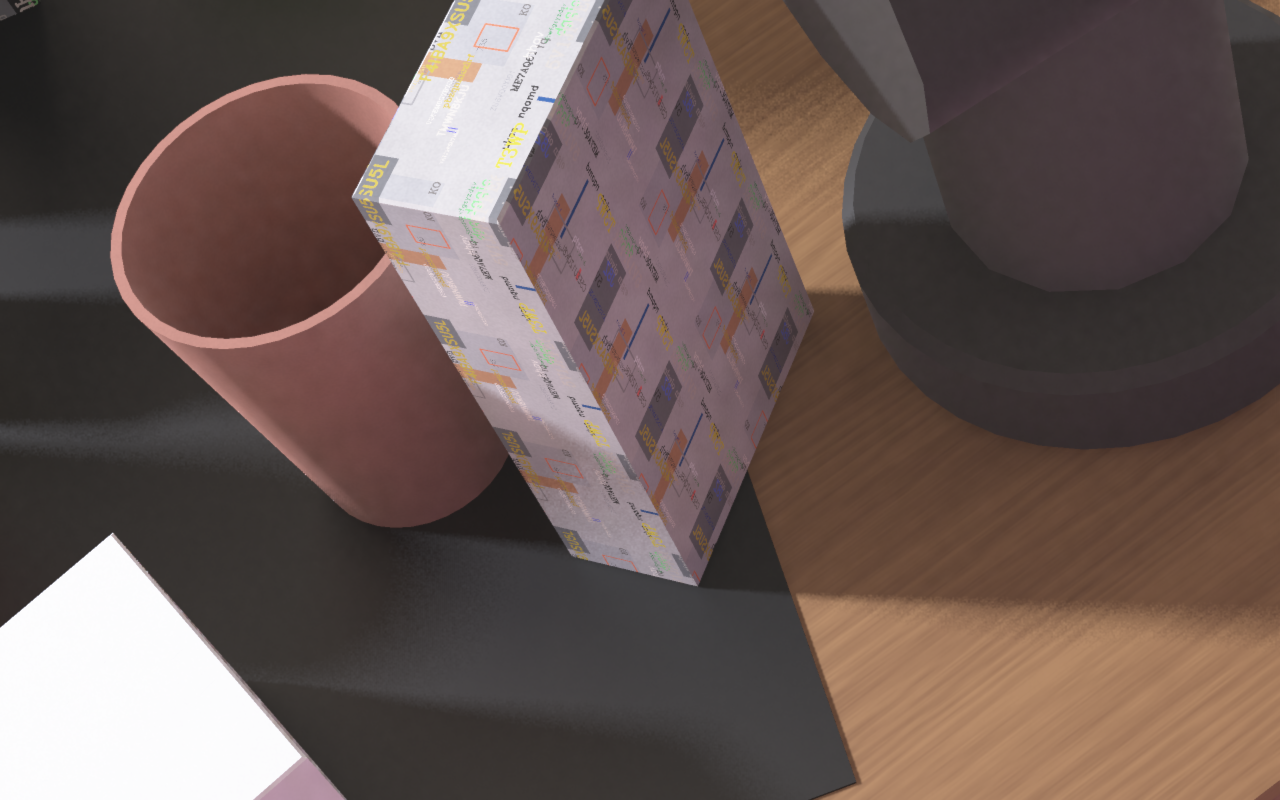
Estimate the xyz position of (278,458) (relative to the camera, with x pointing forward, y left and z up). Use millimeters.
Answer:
(792, 106, -17)

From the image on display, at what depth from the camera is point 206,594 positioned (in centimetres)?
77.3

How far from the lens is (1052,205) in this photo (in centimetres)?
67.4

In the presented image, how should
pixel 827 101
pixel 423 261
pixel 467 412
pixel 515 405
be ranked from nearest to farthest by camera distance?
pixel 423 261
pixel 515 405
pixel 467 412
pixel 827 101

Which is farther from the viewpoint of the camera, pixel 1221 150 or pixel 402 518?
pixel 402 518

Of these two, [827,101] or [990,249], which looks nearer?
[990,249]

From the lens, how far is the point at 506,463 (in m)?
0.77

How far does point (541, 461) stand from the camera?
69.6cm

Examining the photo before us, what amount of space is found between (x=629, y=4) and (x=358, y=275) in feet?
0.56

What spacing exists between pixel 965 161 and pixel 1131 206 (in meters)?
0.04

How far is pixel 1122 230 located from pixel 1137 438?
59 millimetres

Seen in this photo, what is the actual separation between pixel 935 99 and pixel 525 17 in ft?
0.33

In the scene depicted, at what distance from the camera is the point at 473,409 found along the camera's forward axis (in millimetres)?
739

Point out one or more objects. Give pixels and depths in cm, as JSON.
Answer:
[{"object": "box", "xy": [595, 263], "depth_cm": 63.8}]

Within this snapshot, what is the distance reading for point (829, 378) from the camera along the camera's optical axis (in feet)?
2.47

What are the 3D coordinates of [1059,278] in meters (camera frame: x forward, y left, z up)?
(0.701, -0.108, 0.031)

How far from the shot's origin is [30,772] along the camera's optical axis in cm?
65.3

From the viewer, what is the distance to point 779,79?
2.680 feet
